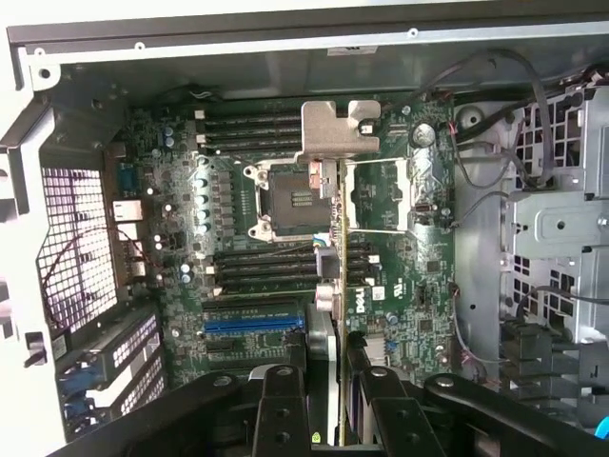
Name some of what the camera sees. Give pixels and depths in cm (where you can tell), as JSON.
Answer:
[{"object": "processor socket", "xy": [292, 198], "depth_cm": 34.3}, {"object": "gpu", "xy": [340, 275]}, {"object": "circuit board", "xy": [409, 286], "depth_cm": 35.9}]

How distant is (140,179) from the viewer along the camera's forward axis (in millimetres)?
339

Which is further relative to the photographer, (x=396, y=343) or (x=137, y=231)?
(x=396, y=343)

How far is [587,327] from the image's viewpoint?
288mm

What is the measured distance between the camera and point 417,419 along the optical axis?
0.264 ft

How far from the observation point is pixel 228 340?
359 millimetres

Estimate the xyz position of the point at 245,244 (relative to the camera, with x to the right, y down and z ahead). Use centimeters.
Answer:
(-5.3, 1.0, 34.9)

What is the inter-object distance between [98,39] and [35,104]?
49mm

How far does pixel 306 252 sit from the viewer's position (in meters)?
0.350

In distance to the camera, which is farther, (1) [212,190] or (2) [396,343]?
(2) [396,343]

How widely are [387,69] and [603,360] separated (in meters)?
0.280

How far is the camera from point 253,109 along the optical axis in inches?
13.17

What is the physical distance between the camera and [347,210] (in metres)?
0.339

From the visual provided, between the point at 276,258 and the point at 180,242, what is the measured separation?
0.090 metres

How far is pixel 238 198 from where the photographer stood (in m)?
0.343

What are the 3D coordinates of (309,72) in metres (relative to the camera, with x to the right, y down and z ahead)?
(0.005, -0.115, 0.268)

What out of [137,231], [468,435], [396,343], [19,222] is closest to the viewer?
[468,435]

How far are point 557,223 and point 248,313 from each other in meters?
0.267
